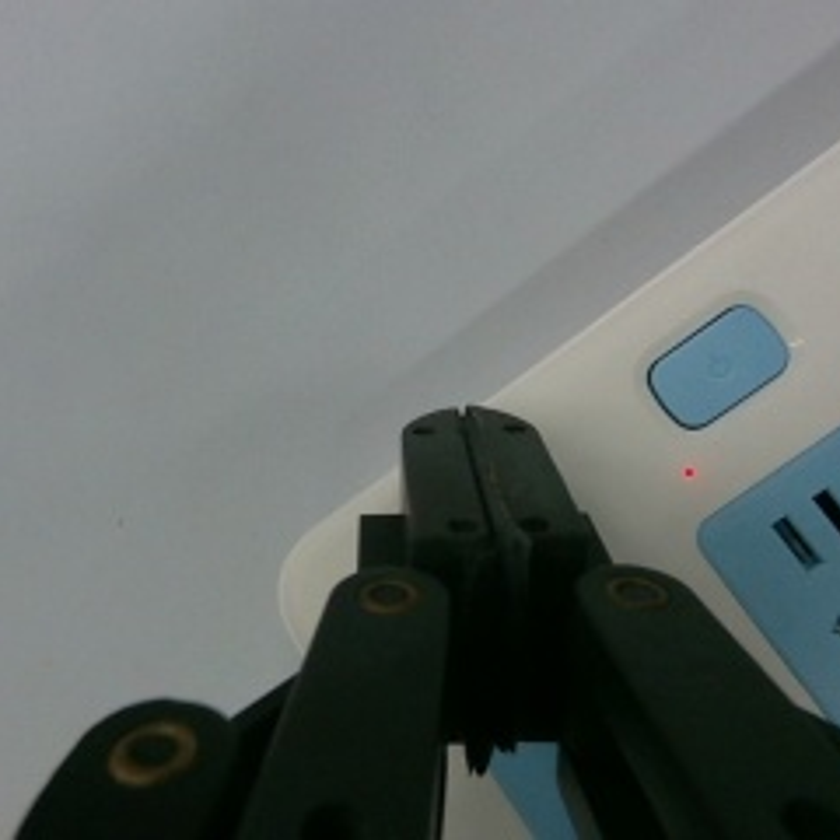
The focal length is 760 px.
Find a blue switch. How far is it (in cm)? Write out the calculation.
Position in the image: (729, 358)
Opposite edges: (665, 404), (771, 329)
Size in the image = sqrt((771 - 665)^2 + (404 - 329)^2) = 130 px
Physical size: about 1.8 cm
Distance from the camera = focal length * physical size / size in the image = 760 * 1.8 / 130 = 10.5 cm
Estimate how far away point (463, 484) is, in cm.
8.6
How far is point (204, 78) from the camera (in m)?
0.159
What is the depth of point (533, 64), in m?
0.145
